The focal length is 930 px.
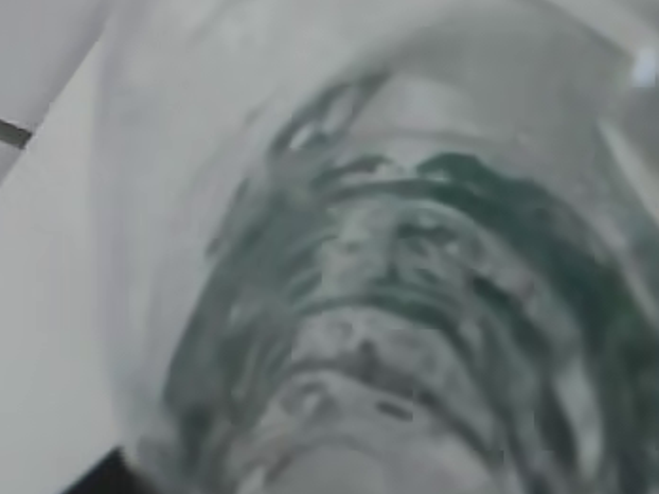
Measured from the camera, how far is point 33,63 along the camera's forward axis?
0.390m

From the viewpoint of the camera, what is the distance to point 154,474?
0.092 meters

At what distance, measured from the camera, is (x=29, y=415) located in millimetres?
353

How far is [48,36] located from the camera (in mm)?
388

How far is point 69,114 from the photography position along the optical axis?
1.281 ft

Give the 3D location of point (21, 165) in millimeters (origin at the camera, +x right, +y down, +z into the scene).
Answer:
(-126, -34, 398)

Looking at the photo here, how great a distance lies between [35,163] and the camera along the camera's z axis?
394mm

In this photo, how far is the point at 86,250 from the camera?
0.360 m

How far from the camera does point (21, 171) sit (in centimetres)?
39.7

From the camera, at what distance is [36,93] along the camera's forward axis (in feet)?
1.310
